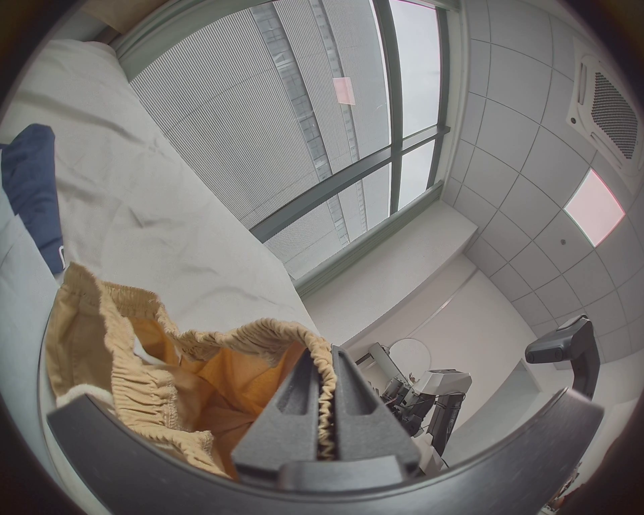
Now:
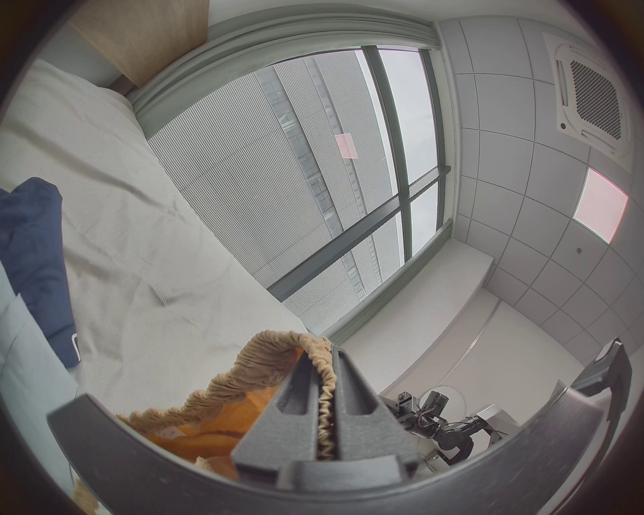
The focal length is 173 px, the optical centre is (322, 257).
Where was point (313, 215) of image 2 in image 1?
[298, 156]
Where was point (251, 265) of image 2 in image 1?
[233, 204]
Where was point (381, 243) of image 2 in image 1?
[370, 195]
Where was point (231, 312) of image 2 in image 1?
[208, 242]
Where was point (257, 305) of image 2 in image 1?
[236, 241]
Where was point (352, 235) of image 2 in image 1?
[340, 179]
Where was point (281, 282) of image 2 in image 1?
[263, 223]
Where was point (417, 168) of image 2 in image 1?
[414, 122]
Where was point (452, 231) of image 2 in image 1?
[441, 193]
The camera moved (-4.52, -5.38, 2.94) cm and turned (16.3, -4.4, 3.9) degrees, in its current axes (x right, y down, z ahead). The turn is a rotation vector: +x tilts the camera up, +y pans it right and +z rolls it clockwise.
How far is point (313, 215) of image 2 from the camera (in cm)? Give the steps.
In image 1: (298, 156)
Lens distortion: too large to triangulate
Depth ≈ 132.2 cm
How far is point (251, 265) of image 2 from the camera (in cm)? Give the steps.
In image 1: (233, 204)
Lens distortion: too large to triangulate
Depth ≈ 123.4 cm
